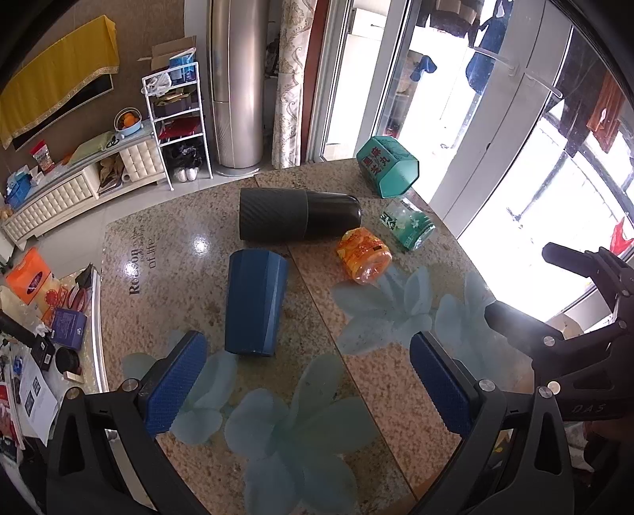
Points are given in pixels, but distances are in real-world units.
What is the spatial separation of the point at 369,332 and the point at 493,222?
66.0cm

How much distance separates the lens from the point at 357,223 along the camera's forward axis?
352mm

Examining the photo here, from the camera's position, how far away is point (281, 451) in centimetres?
21.6

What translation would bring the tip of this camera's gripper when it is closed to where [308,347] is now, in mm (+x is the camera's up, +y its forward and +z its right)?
(-70, 161, -4)

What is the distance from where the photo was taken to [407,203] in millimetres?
369

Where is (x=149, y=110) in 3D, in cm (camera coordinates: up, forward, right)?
(85.7, 93.2, -91.2)

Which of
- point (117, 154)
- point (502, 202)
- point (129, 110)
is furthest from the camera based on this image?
point (117, 154)

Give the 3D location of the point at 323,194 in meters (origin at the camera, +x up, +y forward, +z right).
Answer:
(0.100, 0.344, 0.017)

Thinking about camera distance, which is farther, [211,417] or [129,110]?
[129,110]

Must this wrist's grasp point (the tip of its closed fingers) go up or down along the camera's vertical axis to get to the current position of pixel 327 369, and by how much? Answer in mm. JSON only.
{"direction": "down", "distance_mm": 95}

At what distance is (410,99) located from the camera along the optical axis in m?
1.37

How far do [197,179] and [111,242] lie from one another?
1.39m

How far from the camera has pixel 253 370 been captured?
0.27 meters

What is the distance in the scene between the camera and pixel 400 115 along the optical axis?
1.56 m

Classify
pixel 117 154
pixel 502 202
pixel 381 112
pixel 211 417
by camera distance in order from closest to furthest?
pixel 211 417 < pixel 502 202 < pixel 381 112 < pixel 117 154

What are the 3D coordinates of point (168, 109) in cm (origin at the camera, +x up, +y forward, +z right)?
(86.8, 98.5, -80.7)

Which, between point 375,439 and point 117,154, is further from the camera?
point 117,154

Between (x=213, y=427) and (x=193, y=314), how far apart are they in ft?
0.49

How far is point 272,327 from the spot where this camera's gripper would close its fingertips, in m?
0.14

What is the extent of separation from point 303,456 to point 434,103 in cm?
204.4

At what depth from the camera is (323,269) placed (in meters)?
0.36

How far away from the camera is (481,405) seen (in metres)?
0.06

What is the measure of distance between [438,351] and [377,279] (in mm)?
274

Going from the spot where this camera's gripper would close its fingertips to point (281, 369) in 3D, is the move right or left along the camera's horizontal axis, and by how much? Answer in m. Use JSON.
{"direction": "left", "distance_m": 0.037}

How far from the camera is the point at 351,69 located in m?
1.19

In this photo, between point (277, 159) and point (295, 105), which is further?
point (277, 159)

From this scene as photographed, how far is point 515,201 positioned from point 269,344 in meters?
0.81
